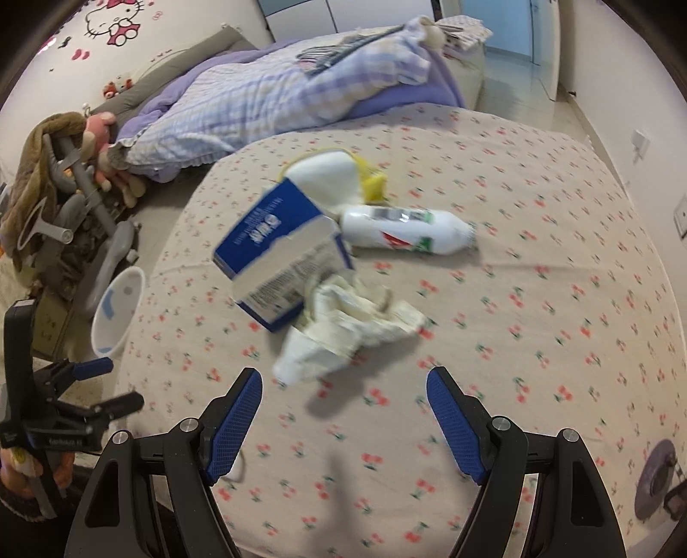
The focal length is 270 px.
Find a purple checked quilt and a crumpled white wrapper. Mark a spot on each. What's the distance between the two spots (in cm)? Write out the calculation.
Purple checked quilt: pixel (300, 86), depth ≈ 34.9 cm
Crumpled white wrapper: pixel (348, 322), depth ≈ 16.7 cm
Difference across the image ≈ 40.5 cm
Depth difference = 34.9 − 16.7 = 18.2 cm
Total distance = √(difference across the image² + depth difference²) = √(40.5² + 18.2²) = 44.4 cm
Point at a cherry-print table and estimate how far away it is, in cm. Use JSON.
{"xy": [536, 279], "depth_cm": 19.4}
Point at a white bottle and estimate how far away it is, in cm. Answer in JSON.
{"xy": [408, 229], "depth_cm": 20.9}
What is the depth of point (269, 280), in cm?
18.0
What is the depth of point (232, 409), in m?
0.082
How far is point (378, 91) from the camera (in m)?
0.325
